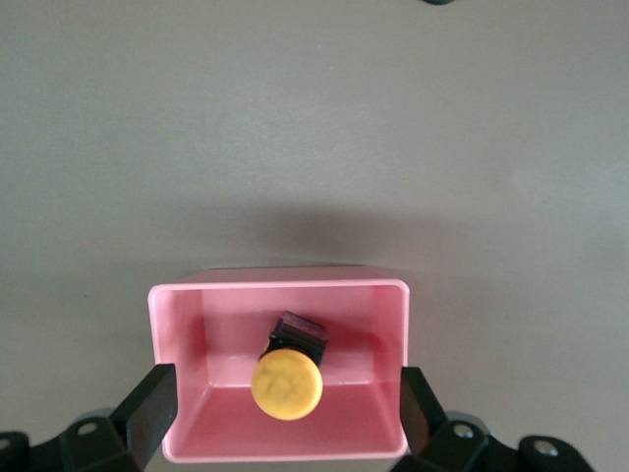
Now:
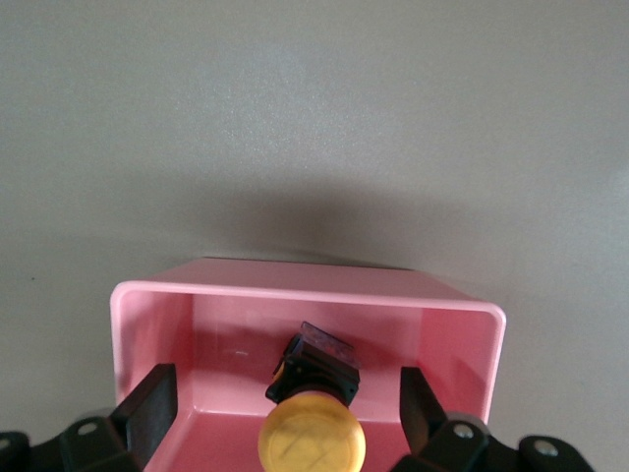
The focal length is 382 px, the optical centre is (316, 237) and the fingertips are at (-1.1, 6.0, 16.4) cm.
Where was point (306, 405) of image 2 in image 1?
[279, 356]
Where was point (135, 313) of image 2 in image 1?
[164, 307]
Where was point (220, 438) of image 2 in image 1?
[230, 403]
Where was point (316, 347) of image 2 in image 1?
[294, 326]
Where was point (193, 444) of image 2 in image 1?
[208, 412]
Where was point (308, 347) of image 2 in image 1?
[286, 326]
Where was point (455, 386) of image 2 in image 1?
[390, 346]
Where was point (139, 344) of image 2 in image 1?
[168, 332]
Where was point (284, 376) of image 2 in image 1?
[270, 346]
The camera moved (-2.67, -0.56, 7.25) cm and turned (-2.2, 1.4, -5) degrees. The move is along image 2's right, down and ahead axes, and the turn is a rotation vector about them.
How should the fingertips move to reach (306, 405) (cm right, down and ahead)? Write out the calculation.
In image 1: (279, 356)
Lens distortion: small
Corrected for the turn = (279, 356) rotated by (2.2, -1.4, 5) degrees = (260, 336)
Disparity in y = 336 − 405 = -69 px
Pixels from centre = 336 − 237 = 99 px
Depth = (focal length × move down − pixels from centre × move ahead) ÷ disparity = (382 × (-0.56) − 99 × 7.25) ÷ (-69) = (-213.92 − 717.75) ÷ (-69) = -931.67 ÷ (-69) = 13.5 cm
Right of the camera = (x − centre x) × depth ÷ focal length = (306 − 316) × 13.5 ÷ 382 = -0.4 cm
Down from the camera = (y − centre y) × depth ÷ focal length = (405 − 237) × 13.5 ÷ 382 = 5.9 cm
Offset = (right, down, depth) − fingertips = (-0.4, 5.9, 13.5) − (-1.1, 6.0, 16.4) = (0.7, -0.1, -2.9) cm
Between the fingers? maybe
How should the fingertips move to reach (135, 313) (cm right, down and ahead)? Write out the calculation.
In image 1: (164, 307)
Lens distortion: small
Corrected for the turn = (164, 307) rotated by (2.2, -1.4, 5) degrees = (149, 279)
Disparity in y = 279 − 313 = -34 px
Pixels from centre = 279 − 237 = 42 px
Depth = (focal length × move down − pixels from centre × move ahead) ÷ disparity = (382 × (-0.56) − 42 × 7.25) ÷ (-34) = (-213.92 − 304.5) ÷ (-34) = -518.42 ÷ (-34) = 15.2 cm
Right of the camera = (x − centre x) × depth ÷ focal length = (135 − 316) × 15.2 ÷ 382 = -7.2 cm
Down from the camera = (y − centre y) × depth ÷ focal length = (313 − 237) × 15.2 ÷ 382 = 3.0 cm
Offset = (right, down, depth) − fingertips = (-7.2, 3.0, 15.2) − (-1.1, 6.0, 16.4) = (-6.1, -3.0, -1.2) cm
Between the fingers? no
